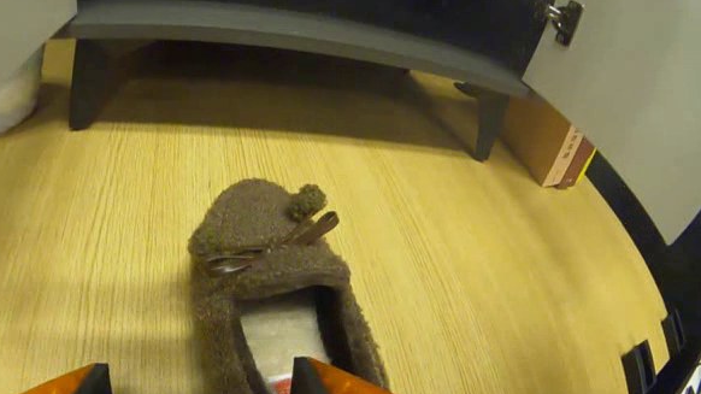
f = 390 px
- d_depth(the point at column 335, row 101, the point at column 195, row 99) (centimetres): 9.5
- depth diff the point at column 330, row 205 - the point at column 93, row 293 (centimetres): 13.9
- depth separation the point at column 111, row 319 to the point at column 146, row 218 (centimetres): 6.2
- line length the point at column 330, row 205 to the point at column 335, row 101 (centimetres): 19.6
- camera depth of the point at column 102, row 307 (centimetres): 19.2
